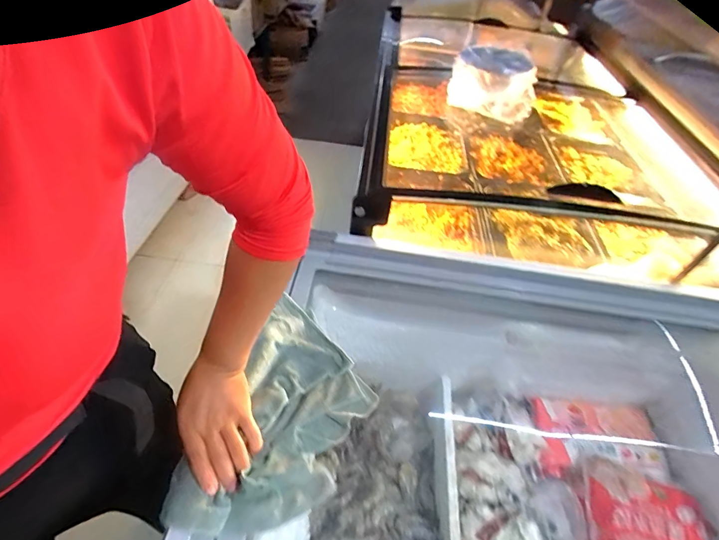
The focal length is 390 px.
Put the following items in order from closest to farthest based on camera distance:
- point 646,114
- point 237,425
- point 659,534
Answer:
point 237,425, point 659,534, point 646,114

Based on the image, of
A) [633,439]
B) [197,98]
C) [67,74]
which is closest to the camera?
[67,74]

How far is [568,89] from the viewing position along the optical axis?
1.737 meters

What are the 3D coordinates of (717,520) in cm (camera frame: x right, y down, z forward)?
(65.9, 46.2, 71.3)

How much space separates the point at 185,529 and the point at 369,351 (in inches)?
19.08

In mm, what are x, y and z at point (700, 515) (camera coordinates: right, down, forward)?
(629, 452, 713)

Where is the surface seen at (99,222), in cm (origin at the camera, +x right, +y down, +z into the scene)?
(-15.1, -2.7, 22.5)

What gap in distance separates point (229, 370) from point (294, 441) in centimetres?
12.2

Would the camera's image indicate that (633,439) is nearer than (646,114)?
Yes

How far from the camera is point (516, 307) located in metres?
0.738

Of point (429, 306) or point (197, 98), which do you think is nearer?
point (197, 98)

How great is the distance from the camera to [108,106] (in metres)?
0.203

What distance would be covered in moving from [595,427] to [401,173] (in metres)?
0.764

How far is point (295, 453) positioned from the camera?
1.584ft

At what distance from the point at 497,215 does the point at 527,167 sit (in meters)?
0.409

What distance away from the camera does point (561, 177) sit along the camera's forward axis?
1.156 metres

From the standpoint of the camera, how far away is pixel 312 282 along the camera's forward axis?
0.697m

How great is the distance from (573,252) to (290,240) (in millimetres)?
720

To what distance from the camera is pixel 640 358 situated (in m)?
0.780

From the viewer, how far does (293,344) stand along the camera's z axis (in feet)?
1.851

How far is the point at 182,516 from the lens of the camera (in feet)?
1.324

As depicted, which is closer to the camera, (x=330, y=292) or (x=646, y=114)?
(x=330, y=292)

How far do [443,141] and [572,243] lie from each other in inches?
21.38
